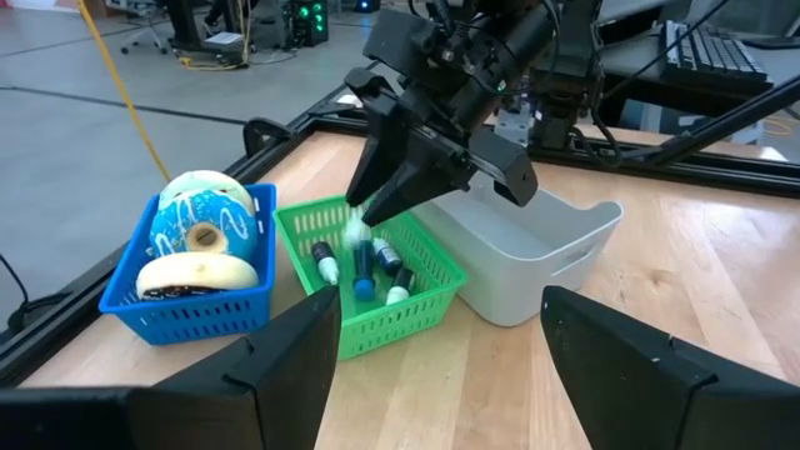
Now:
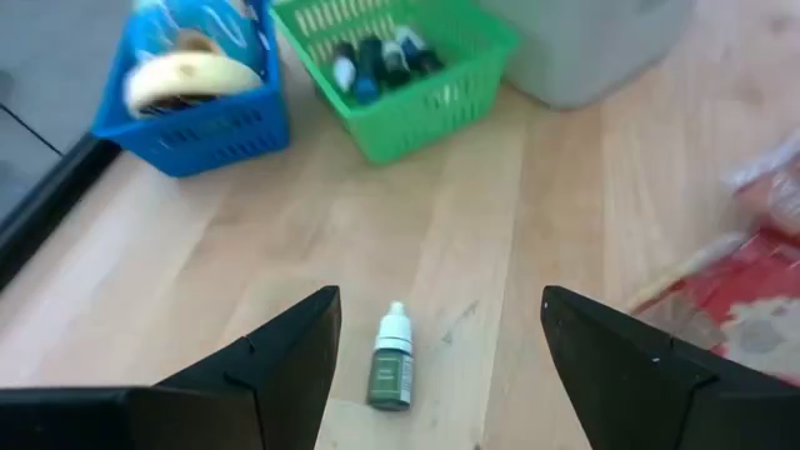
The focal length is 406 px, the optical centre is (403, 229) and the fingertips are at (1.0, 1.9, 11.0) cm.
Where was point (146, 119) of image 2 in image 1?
[151, 300]
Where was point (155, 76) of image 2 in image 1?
[170, 269]
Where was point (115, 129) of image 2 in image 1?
[119, 305]
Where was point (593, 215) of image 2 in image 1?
[520, 429]
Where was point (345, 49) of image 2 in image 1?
[325, 246]
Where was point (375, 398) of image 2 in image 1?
out of view
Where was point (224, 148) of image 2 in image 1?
[209, 325]
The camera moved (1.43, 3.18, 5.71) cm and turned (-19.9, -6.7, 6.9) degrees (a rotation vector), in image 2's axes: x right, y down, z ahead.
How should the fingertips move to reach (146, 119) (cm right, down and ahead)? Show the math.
In image 1: (151, 300)
Lens distortion: small
Corrected for the turn = (151, 300) rotated by (19.9, 6.7, -6.9) degrees = (216, 183)
Shift in x = 216 - 146 = 70 px
Pixels from centre = 216 - 403 = -187 px
Depth = (focal length * move right - pixels from centre * move ahead) / shift = (406 * 1.43 - (-187) * 5.71) / 70 = (580.58 - (-1067.77)) / 70 = 1648.35 / 70 = 23.5 cm
Right of the camera: about -15.0 cm
Down from the camera: about -6.5 cm
Offset = (right, down, depth) - fingertips = (-15.0, -6.5, 23.5) - (1.0, 1.9, 11.0) = (-16.0, -8.4, 12.5) cm
Is that point where the fingertips would close? no
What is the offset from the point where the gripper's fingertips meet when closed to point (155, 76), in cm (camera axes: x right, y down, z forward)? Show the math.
In image 1: (170, 269)
Lens distortion: small
Corrected for the turn = (170, 269) rotated by (19.9, 6.7, -6.9) degrees = (224, 152)
Shift in y = 152 - 76 = 76 px
Pixels from centre = 152 - 229 = -77 px
Depth = (focal length * move down - pixels from centre * move ahead) / shift = (406 * 3.18 - (-77) * 5.71) / 76 = (1291.08 - (-439.67)) / 76 = 1730.75 / 76 = 22.8 cm
Right of the camera: about -14.1 cm
Down from the camera: about -8.7 cm
Offset = (right, down, depth) - fingertips = (-14.1, -8.7, 22.8) - (1.0, 1.9, 11.0) = (-15.1, -10.6, 11.8) cm
Is that point where the fingertips would close? no
